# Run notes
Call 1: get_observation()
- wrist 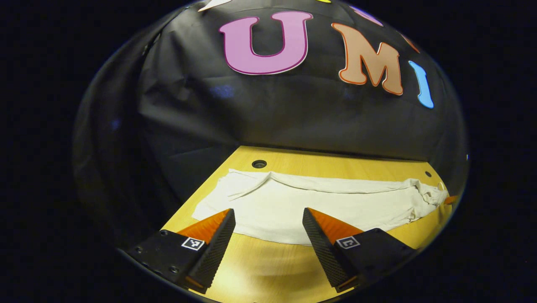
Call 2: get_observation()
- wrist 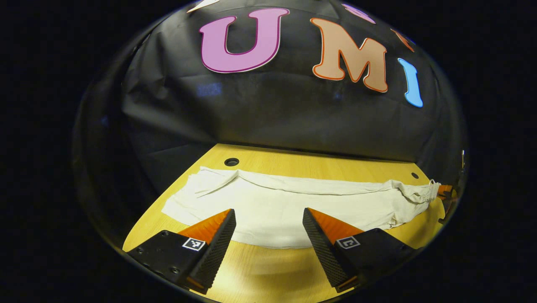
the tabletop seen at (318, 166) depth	0.469 meters
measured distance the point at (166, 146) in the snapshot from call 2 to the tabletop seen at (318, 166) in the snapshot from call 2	0.663 meters
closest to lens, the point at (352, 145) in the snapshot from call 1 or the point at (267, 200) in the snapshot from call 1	the point at (267, 200) in the snapshot from call 1
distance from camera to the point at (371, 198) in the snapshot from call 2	0.297 meters
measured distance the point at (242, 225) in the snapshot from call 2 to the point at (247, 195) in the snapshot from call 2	0.101 meters
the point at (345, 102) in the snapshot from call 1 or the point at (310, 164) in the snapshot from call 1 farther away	the point at (310, 164) in the snapshot from call 1
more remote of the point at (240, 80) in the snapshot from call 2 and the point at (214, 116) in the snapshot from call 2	the point at (214, 116) in the snapshot from call 2
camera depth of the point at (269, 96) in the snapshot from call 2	0.396 meters
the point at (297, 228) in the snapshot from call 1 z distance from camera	0.249 meters
